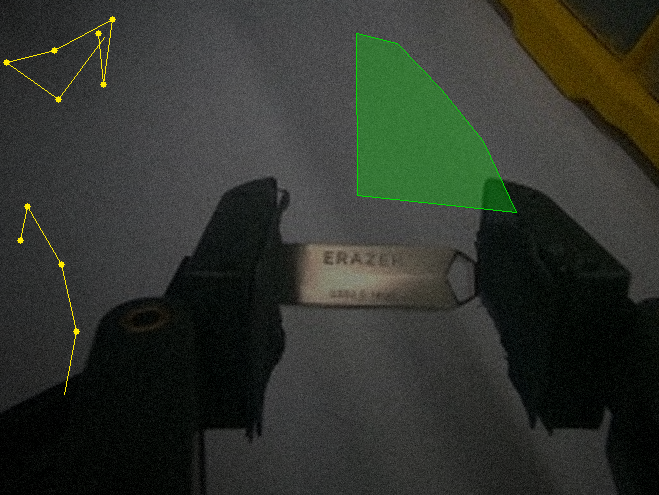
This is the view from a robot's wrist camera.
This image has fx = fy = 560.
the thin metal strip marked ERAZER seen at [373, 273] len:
3.0 centimeters
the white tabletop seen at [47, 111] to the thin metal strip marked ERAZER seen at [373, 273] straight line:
17.8 centimeters
